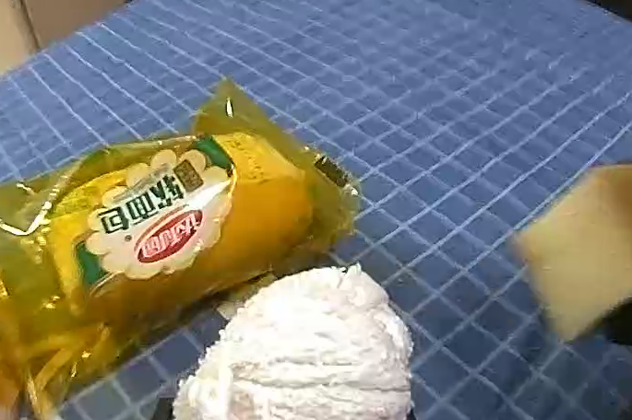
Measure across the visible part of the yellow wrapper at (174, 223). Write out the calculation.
Physical span ≈ 9.8 cm
Endpoints: (10, 299), (323, 155)
Span in the image = √((323 − 10)² + (299 − 155)²) = 345 px
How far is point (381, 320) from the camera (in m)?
0.106
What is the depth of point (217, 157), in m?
0.149
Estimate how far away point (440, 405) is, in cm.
14.6
